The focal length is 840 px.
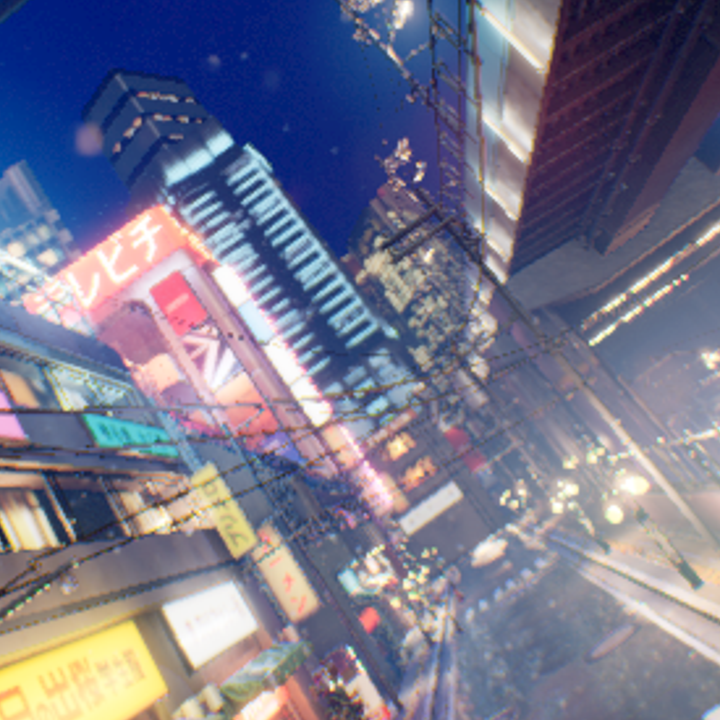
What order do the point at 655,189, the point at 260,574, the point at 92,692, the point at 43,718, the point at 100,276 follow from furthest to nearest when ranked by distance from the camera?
the point at 100,276
the point at 260,574
the point at 655,189
the point at 92,692
the point at 43,718

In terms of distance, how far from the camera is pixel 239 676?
18.3 meters

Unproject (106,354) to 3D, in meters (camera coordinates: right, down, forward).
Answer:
(-7.32, -0.24, 23.53)

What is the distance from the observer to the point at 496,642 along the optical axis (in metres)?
28.5

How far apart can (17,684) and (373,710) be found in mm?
14689

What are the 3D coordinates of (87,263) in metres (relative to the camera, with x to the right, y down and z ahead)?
(-20.66, -7.44, 60.85)

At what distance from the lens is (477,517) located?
8063cm

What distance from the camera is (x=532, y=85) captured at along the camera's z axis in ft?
59.6

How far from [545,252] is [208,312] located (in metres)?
30.1

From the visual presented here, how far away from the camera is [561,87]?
19.4m

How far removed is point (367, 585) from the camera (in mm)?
39526

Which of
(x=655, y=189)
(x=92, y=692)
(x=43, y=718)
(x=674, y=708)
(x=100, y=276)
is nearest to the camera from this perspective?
(x=43, y=718)

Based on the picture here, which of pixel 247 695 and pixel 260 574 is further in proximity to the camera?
pixel 260 574

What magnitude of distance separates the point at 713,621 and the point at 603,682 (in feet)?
7.91

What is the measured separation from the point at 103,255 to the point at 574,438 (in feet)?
115

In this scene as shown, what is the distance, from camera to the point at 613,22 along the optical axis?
17.6 metres

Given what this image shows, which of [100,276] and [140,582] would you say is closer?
[140,582]

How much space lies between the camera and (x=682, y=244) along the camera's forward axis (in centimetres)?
3544

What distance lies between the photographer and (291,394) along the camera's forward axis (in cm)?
5894

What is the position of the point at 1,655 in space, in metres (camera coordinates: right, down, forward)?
(-4.59, 3.64, 10.91)

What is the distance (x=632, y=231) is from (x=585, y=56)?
16.8 metres

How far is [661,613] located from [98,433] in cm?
1226

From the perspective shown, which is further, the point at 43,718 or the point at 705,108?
the point at 705,108
